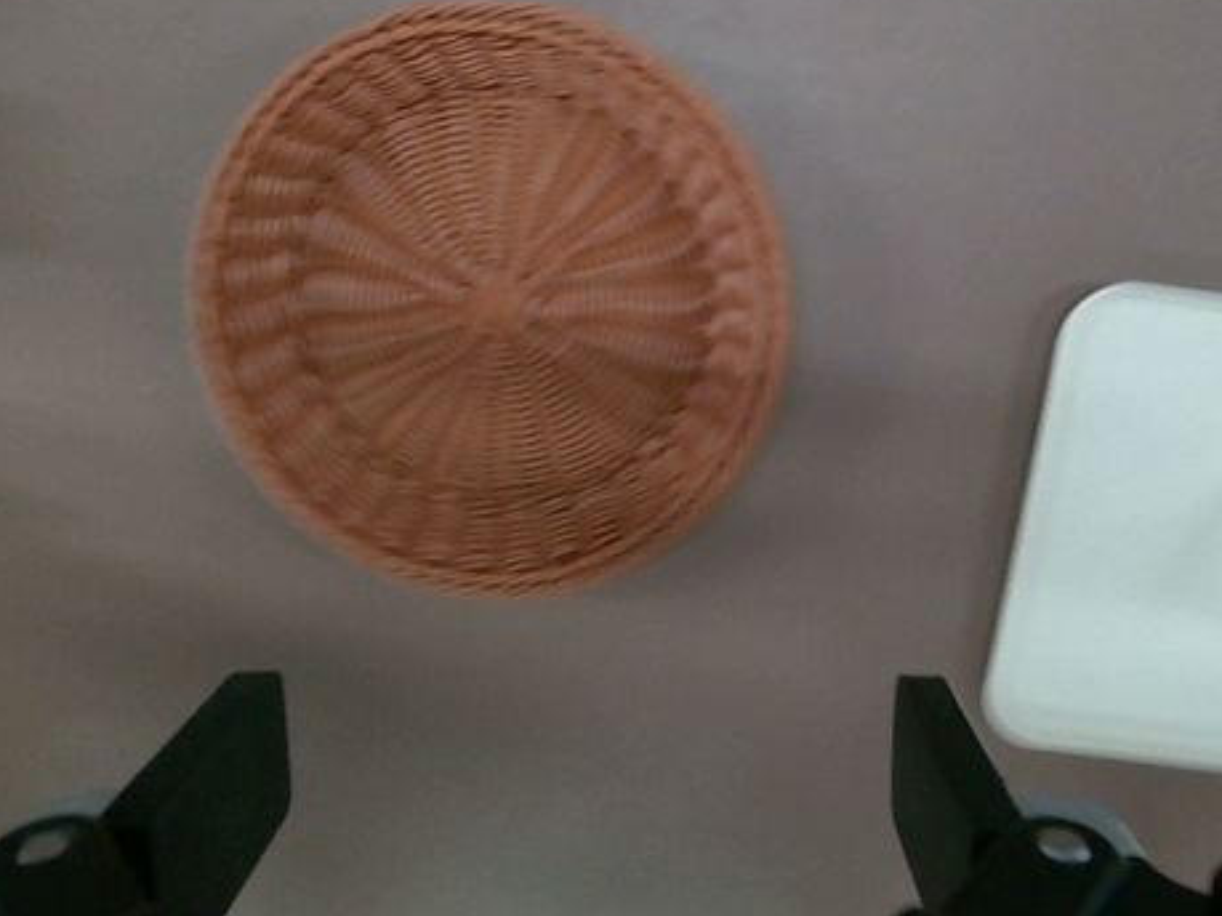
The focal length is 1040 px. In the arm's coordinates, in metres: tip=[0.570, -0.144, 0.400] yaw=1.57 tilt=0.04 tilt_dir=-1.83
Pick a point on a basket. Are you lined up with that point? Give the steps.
Basket: at (493, 323)
Spot straight below the gripper: (673, 342)
Error right in the picture ≈ -0.094 m
Error up in the picture ≈ 0.010 m
Picture right, in the arm's axes = (cos(yaw), sin(yaw)) = (cos(1.57), sin(1.57)) = (0.001, 1.000)
Picture up, in the arm's axes = (-sin(yaw), cos(yaw)) = (-1.000, 0.001)
Move = error right × picture right + error up × picture up = -0.094 × (0.001, 1.000) + 0.010 × (-1.000, 0.001) = (-0.010, -0.094) m
New position = tip + move = (0.570, -0.144) + (-0.010, -0.094) = (0.560, -0.238) m
Length of the move = √((-0.010)² + (-0.094)²) = 0.095 m
Lined up (within 0.02 m)? 0.095 ≥ 0.02, so no
